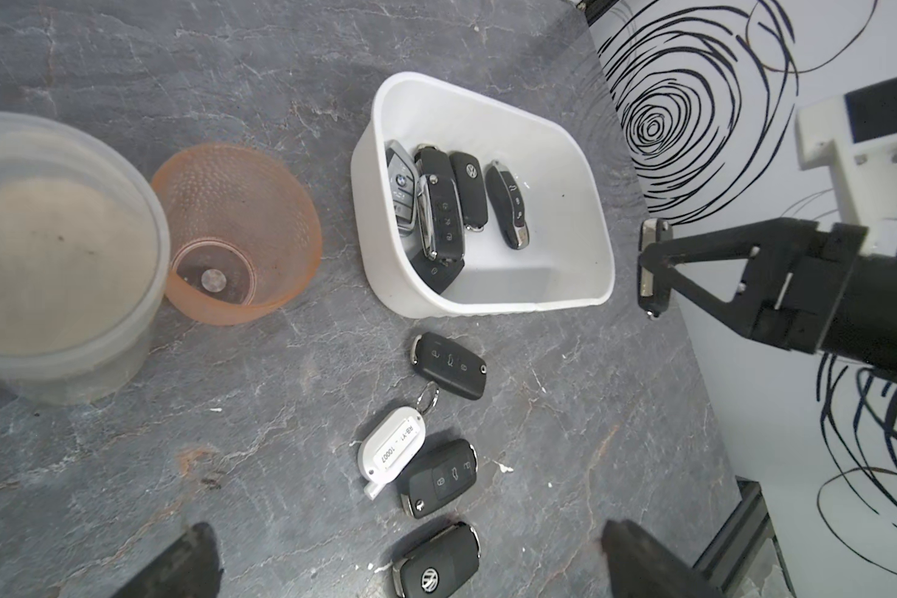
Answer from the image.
Query: What's the lateral misalignment of the white storage box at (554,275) relative to the jaws?
Result: Right: 15.0 cm
Query: how do i move the hand so it points straight at the black badge key at (441,564), left/right and up/down
Result: Right: 2.1 cm, then down: 17.0 cm
Query: find the forward offset of the black badge key at (441,564) from the fingertips along the approach axis
Result: Approximately 10.4 cm
